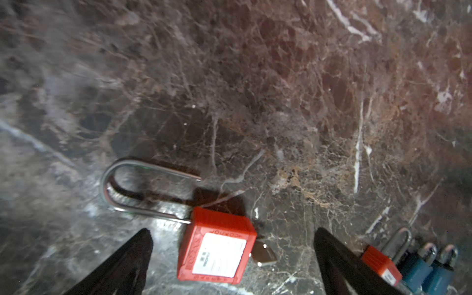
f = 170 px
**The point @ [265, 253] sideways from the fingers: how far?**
That's 2.9 cm right.

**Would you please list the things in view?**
Red and blue padlocks, a stone-look surface, dark gripper fingers

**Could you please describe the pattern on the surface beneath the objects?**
It has a mottled brown and grey marble-like pattern with pale veins.

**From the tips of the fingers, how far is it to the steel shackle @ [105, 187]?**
8.2 cm.

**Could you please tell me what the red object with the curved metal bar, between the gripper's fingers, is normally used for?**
It is normally used to fasten something shut and keep it secure.

